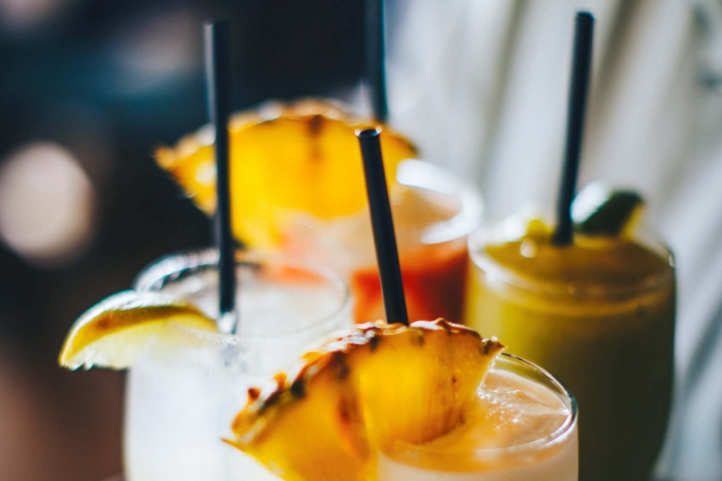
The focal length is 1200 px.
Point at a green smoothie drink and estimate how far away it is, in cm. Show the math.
Position in the image: (587, 340)
Edge pixels: (533, 219), (646, 478)
Size in pixels = √((646 − 533)² + (478 − 219)²) = 283 px
Real size ≈ 9.9 cm
Depth = focal length × real size ÷ size in pixels = 1200 × 9.9 ÷ 283 = 42.0 cm
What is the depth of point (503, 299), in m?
0.42
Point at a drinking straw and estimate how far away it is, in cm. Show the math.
Position in the image: (222, 161)
Edge pixels: (217, 21), (228, 330)
Size in pixels = √((228 − 217)² + (330 − 21)²) = 309 px
Real size ≈ 10.4 cm
Depth = focal length × real size ÷ size in pixels = 1200 × 10.4 ÷ 309 = 40.4 cm
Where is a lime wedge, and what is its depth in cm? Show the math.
Position in the image: (127, 329)
Edge pixels: (59, 353), (202, 312)
Size in pixels = √((202 − 59)² + (353 − 312)²) = 149 px
Real size ≈ 4.7 cm
Depth = focal length × real size ÷ size in pixels = 1200 × 4.7 ÷ 149 = 37.9 cm
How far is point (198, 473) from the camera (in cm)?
40.3
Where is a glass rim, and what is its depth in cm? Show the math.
Position in the image: (246, 259)
Edge pixels: (141, 270), (351, 308)
Size in pixels = √((351 − 141)² + (308 − 270)²) = 213 px
Real size ≈ 7.8 cm
Depth = focal length × real size ÷ size in pixels = 1200 × 7.8 ÷ 213 = 43.9 cm
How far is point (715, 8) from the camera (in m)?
0.65
